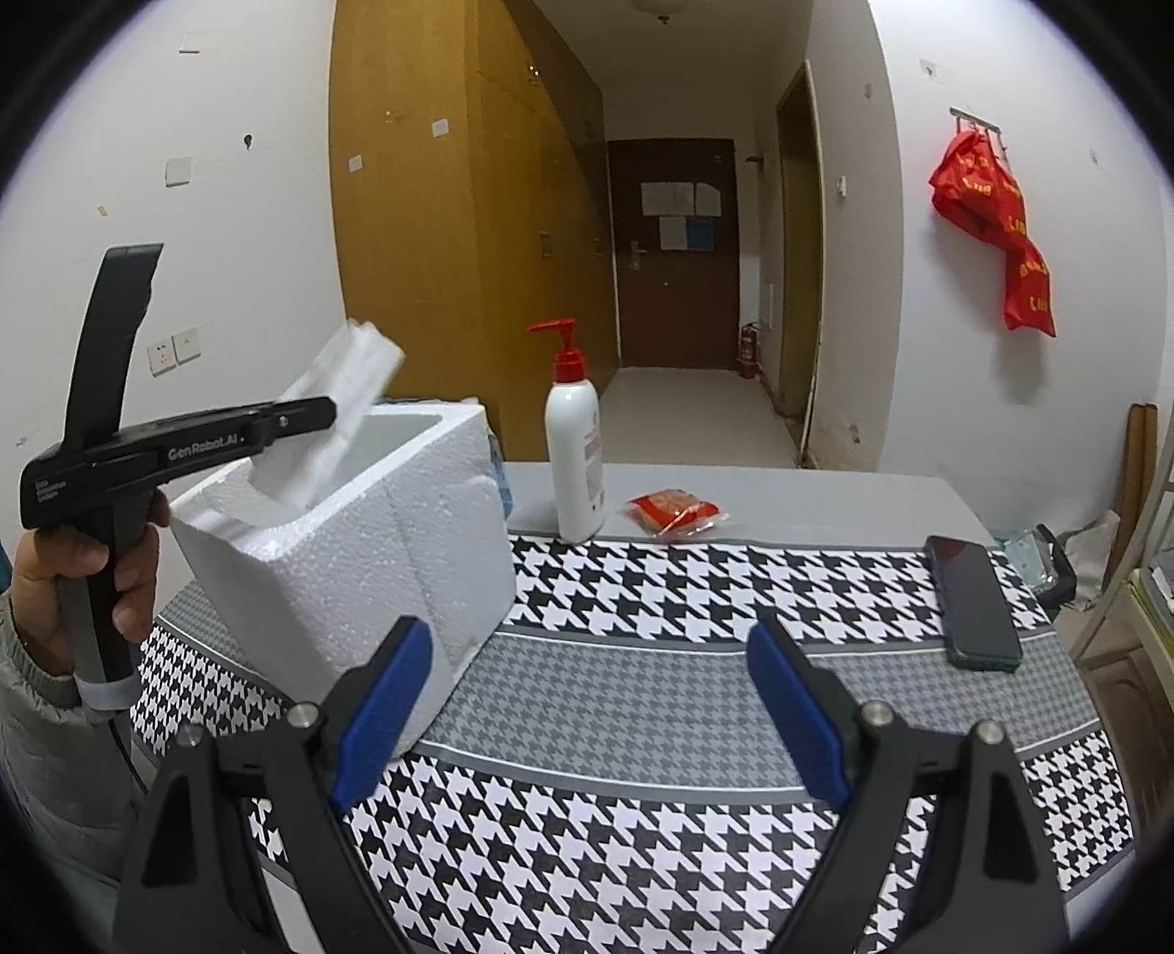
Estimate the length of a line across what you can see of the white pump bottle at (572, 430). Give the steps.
Real size ≈ 4.8 cm
Opposite edges: (545, 434), (600, 426)
Apparent size = √((600 - 545)² + (434 - 426)²) = 56 px
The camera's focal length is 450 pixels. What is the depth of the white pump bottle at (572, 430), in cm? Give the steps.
Distance from the camera = focal length · real size / apparent size = 450 · 4.8 / 56 = 38.6 cm
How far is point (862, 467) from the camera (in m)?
1.331
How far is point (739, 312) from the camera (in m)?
3.405
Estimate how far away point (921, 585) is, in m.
0.316
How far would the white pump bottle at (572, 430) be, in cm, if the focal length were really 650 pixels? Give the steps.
Distance from the camera = focal length · real size / apparent size = 650 · 4.8 / 56 = 55.7 cm
